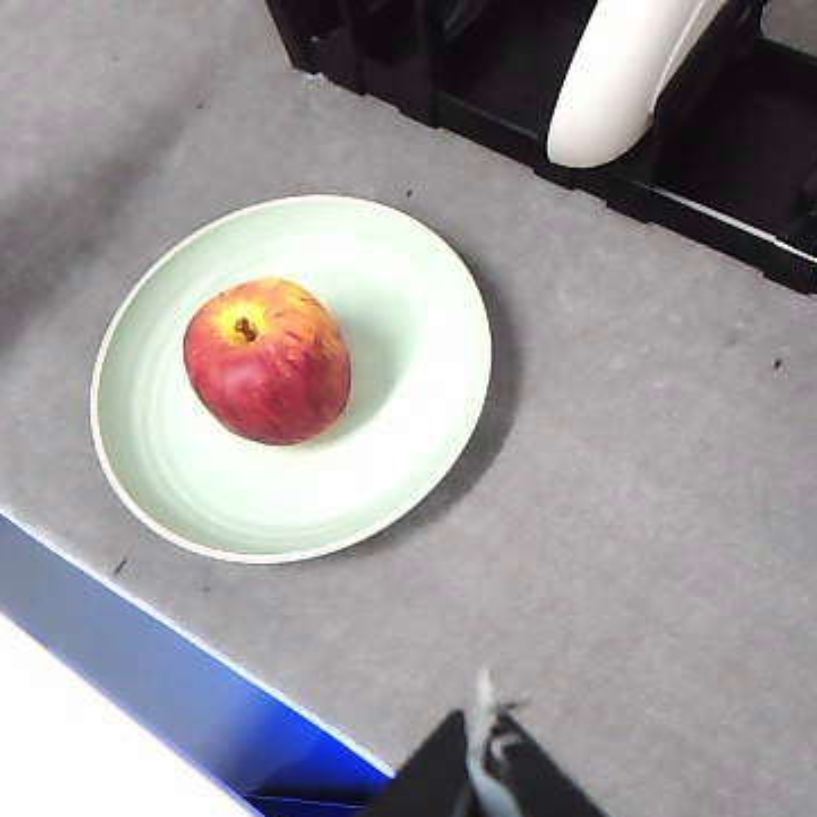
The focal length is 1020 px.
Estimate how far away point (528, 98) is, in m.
0.554
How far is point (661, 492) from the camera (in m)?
0.468
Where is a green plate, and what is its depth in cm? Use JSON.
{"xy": [234, 499], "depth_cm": 49.2}
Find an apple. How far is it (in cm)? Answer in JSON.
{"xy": [265, 351], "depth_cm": 44.4}
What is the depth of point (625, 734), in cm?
43.3
